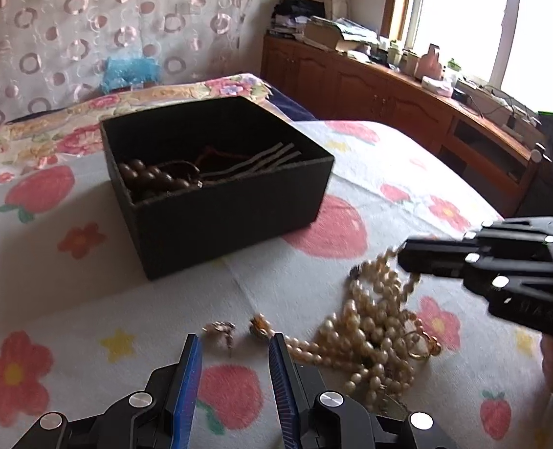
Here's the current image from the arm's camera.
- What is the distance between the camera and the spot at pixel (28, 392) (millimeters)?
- 94 millimeters
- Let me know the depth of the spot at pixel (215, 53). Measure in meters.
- 1.837 meters
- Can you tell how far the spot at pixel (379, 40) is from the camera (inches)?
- 60.6 inches
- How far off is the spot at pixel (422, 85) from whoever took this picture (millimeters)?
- 1199 millimeters
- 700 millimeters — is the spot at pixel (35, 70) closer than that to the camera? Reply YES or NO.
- NO
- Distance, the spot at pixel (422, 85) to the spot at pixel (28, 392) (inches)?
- 61.9 inches
